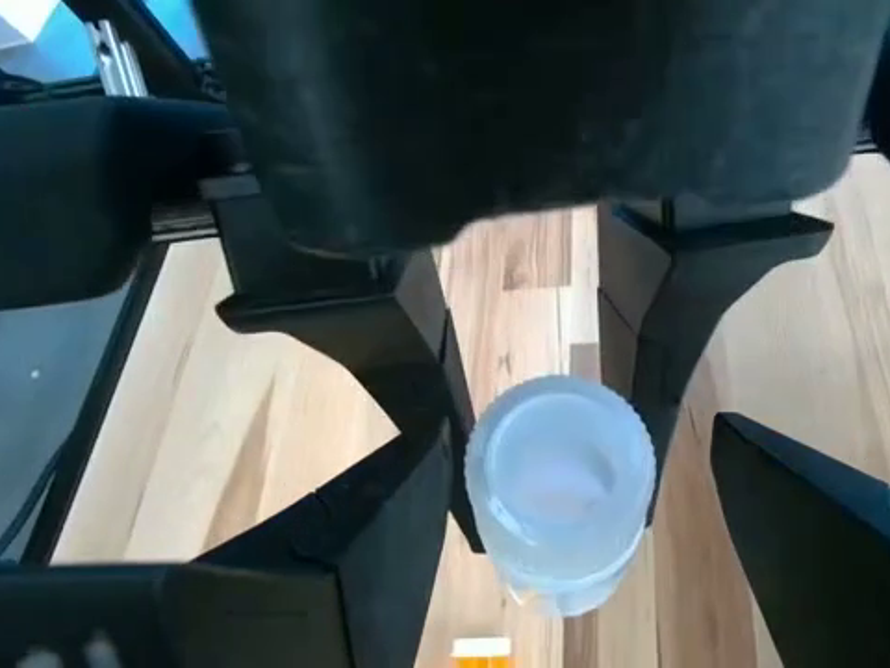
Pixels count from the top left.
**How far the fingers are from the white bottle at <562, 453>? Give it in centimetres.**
1.0 cm

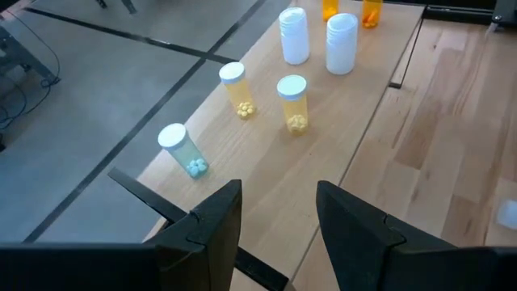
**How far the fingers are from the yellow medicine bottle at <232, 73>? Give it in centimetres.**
18.5 cm

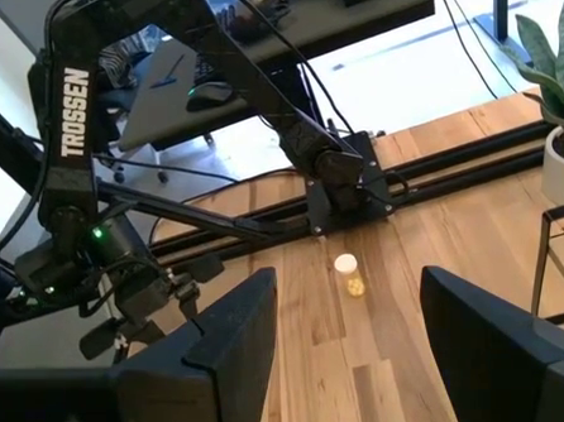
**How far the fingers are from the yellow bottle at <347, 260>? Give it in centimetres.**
39.1 cm

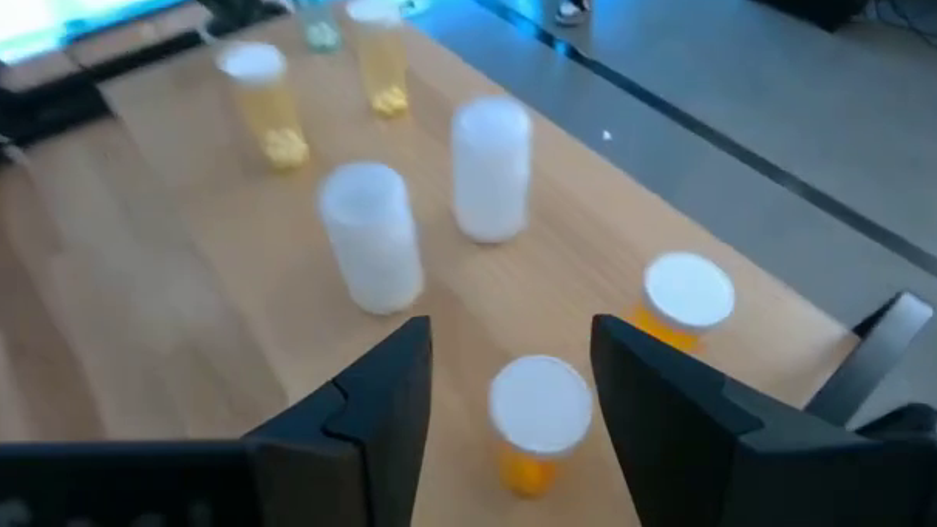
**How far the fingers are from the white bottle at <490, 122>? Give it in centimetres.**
11.6 cm

